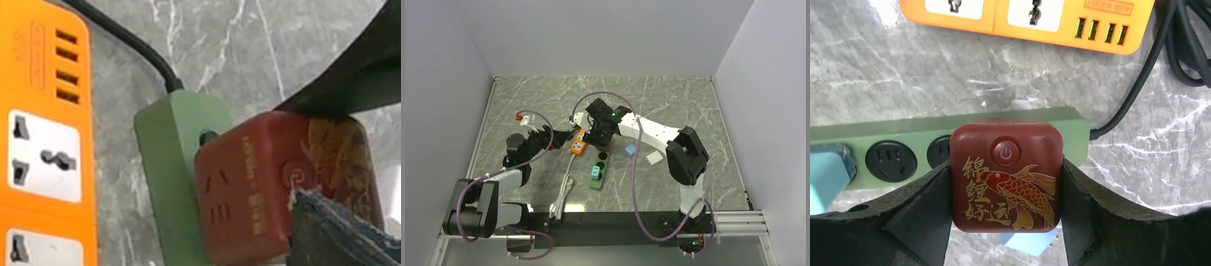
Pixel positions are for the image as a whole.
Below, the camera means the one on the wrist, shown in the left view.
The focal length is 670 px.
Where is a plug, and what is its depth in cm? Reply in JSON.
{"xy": [277, 184], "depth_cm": 25.8}
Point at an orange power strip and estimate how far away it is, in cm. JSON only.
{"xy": [29, 205], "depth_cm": 25.4}
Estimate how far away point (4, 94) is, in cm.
26.8
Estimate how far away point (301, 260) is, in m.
0.138
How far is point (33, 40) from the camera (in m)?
0.290
